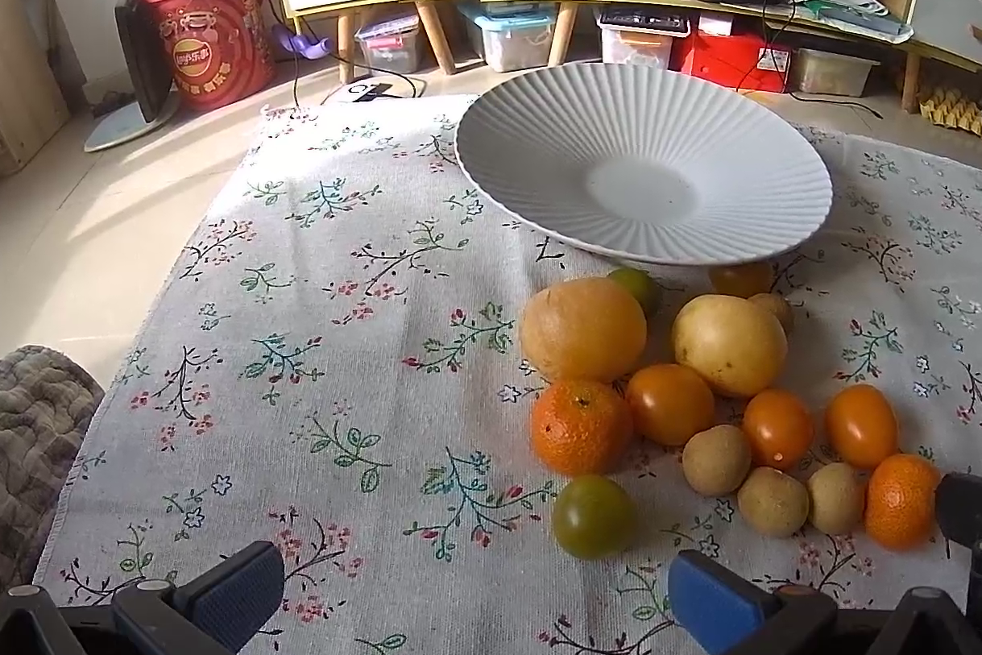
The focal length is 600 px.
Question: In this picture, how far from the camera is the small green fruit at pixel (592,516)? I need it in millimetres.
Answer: 187 mm

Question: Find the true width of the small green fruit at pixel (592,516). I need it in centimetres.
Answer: 2.8 cm

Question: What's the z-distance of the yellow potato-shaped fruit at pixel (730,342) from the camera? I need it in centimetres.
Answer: 20.9 cm

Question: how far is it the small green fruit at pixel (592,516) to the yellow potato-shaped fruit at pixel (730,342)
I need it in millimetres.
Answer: 86 mm

